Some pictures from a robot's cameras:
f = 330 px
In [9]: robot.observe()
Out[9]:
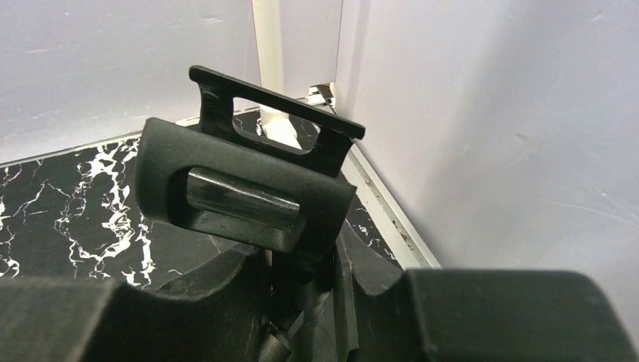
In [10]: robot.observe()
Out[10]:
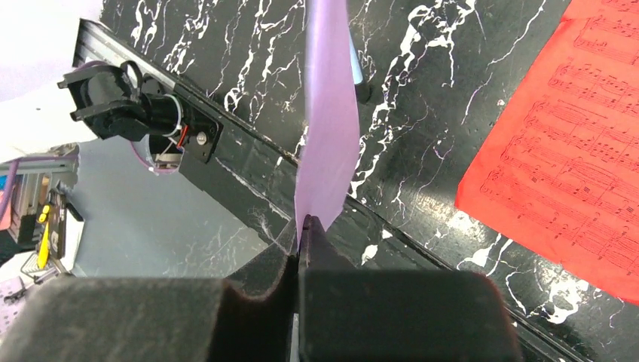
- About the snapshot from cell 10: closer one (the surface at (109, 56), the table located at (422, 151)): the table located at (422, 151)
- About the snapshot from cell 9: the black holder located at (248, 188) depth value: 2.9 inches
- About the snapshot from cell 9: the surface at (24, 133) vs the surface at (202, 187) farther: the surface at (24, 133)
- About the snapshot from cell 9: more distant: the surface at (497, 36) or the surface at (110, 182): the surface at (110, 182)
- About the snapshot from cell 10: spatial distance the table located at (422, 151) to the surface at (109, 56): 23.8 inches
